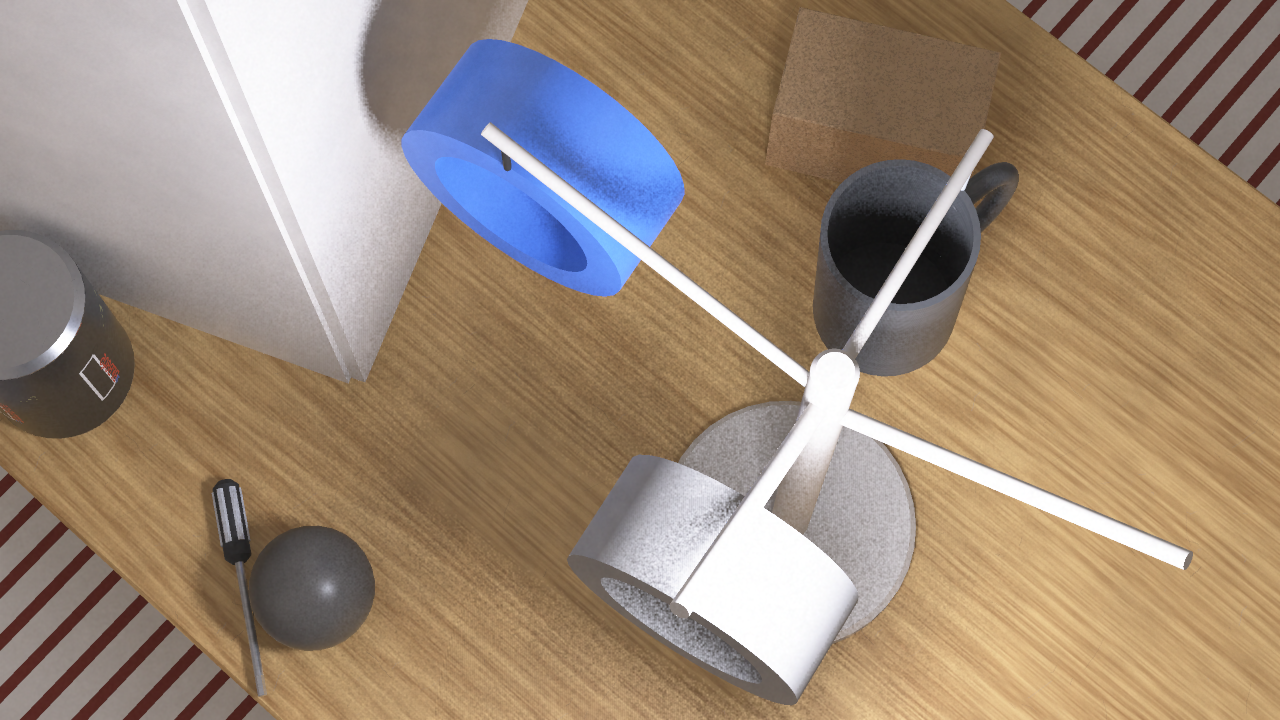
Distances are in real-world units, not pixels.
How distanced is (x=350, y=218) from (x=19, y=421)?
0.224 m

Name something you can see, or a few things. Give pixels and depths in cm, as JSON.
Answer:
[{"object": "screwdriver", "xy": [238, 556], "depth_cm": 103.4}]

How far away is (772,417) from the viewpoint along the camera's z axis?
3.461 feet

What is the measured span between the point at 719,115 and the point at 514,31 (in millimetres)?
121

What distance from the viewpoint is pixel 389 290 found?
3.470 ft

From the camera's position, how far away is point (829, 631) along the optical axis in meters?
0.817

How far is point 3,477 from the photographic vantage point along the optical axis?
173.0 cm

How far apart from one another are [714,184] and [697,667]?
0.842 ft

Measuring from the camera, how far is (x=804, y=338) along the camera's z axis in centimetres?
108.2

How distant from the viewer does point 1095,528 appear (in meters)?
0.776

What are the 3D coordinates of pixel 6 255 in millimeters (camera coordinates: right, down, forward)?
(-296, -49, 978)

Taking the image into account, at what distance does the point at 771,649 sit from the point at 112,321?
1.356 feet

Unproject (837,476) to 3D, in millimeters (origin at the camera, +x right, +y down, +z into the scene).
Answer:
(99, 58, 1046)

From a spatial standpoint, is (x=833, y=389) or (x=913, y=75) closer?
(x=833, y=389)

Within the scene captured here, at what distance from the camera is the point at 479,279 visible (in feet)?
3.582

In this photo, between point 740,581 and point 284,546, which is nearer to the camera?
point 740,581

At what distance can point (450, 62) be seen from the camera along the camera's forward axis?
1.019m

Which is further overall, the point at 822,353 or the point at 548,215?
the point at 548,215
